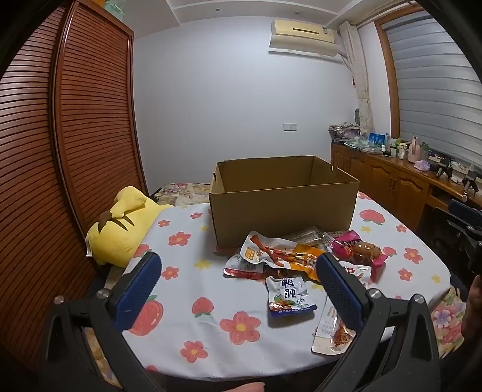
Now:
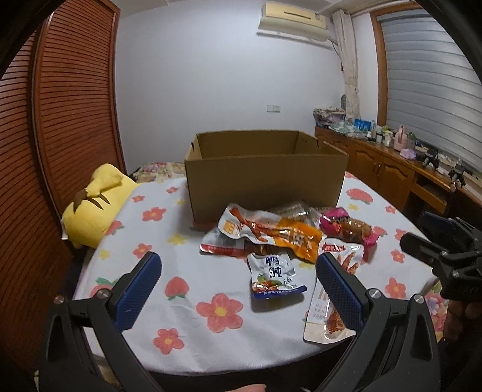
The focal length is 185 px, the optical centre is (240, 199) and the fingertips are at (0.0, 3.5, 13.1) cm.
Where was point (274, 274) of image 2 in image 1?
[288, 295]
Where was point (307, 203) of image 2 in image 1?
[321, 228]
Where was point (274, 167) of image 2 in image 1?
[291, 198]
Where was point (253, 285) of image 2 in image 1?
[270, 305]
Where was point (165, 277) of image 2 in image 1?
[193, 298]
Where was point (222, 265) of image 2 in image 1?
[243, 287]
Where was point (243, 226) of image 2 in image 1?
[263, 252]
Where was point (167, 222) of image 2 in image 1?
[192, 247]
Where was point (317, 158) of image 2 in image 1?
[331, 186]
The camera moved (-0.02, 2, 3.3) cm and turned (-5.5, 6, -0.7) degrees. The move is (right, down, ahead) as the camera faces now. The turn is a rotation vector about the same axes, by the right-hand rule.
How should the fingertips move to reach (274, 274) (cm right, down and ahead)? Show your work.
Same point in image 1: (288, 295)
Lens distortion: too large to triangulate
Estimated depth: about 21.9 cm
Right of the camera: about 4.3 cm
Down from the camera: about 9.5 cm
From the fingertips = (right, down, depth) - fingertips = (4.3, 9.5, 21.9) - (0.0, 3.5, 13.1) = (4.3, 6.0, 8.8) cm
Would closing now pinch that exact spot? no
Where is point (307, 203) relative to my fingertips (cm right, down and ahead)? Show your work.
Same point in image 1: (321, 228)
Lens distortion: small
Corrected for the turn = (321, 228) rotated by (5.5, -6, 0.7) degrees = (298, 210)
Disparity in x = 298 - 307 = -9 px, too small to triangulate
Estimated depth: about 35.1 cm
Right of the camera: about 13.4 cm
Down from the camera: about 0.7 cm
From the fingertips = (right, down, depth) - fingertips = (13.4, 0.7, 35.1) - (0.0, 3.5, 13.1) = (13.4, -2.8, 22.0) cm
Would closing now pinch that exact spot? no
